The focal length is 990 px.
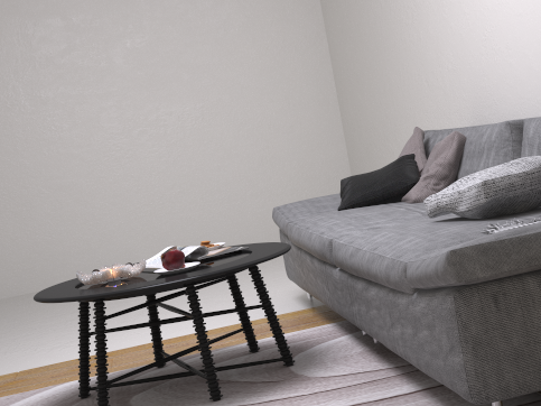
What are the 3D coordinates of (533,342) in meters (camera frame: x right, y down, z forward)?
(0.65, 0.34, 2.42)

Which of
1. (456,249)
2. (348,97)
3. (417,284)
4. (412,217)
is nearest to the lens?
(456,249)

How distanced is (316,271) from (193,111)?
4414mm

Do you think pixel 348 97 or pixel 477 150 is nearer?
pixel 477 150

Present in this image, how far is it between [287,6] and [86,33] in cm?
170

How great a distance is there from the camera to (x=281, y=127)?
859 centimetres

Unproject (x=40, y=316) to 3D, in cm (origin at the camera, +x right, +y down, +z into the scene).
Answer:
(-149, 74, 669)

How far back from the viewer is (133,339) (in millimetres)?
5090

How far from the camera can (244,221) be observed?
8574mm

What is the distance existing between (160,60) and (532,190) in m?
5.66

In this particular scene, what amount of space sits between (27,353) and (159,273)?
1979mm

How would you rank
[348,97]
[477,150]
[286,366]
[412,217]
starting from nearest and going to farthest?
[286,366], [412,217], [477,150], [348,97]

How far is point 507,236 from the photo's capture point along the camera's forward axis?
2.38 metres

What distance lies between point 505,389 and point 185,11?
652 centimetres

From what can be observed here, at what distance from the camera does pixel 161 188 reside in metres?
8.47

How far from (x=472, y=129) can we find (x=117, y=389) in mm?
1928

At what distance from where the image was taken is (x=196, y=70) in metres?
8.48

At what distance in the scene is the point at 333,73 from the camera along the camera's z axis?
864 centimetres

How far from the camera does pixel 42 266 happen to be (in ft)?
27.4

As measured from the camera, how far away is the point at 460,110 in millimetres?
5510

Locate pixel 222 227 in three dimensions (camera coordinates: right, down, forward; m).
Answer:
(-0.40, 0.20, 8.55)

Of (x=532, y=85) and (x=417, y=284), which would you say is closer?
(x=417, y=284)

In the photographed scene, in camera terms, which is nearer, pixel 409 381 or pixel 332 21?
pixel 409 381
